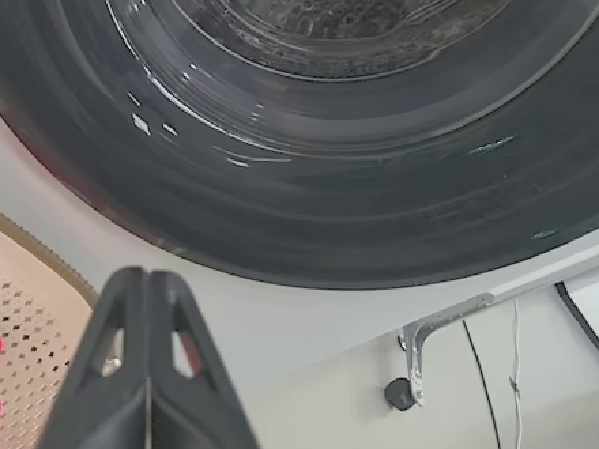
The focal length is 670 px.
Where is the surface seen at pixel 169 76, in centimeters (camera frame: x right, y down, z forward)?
(-8.4, -9.5, 42.5)

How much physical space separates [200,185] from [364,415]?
2.844ft

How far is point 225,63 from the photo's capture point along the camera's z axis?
450 millimetres

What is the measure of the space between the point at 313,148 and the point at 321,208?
4.1 centimetres

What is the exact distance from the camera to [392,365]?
1.420 m

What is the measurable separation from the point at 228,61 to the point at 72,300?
0.224 meters

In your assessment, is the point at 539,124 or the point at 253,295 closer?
the point at 539,124

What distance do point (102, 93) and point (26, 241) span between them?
0.153 meters

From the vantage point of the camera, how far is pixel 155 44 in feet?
1.389

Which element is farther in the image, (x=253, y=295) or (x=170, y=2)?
(x=253, y=295)

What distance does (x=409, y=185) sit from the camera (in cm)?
44.5

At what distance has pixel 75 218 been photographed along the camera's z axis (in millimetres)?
495

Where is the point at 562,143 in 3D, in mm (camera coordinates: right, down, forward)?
(149, -46, 422)

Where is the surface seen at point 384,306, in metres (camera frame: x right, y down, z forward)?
(0.065, 0.066, 0.550)

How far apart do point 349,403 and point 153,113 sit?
86.9 centimetres

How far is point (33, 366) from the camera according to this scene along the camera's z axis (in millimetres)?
525

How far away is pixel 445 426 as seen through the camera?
1.514m

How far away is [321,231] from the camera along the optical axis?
45.2 cm

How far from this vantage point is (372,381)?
1304mm

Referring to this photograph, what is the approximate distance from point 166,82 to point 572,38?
9.32 inches
